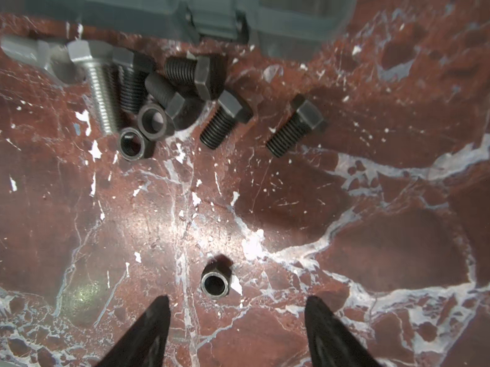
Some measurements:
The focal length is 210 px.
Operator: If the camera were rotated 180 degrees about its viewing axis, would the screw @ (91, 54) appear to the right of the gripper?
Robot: Yes.
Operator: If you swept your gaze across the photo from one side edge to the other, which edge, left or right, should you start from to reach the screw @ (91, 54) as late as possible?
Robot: Right.
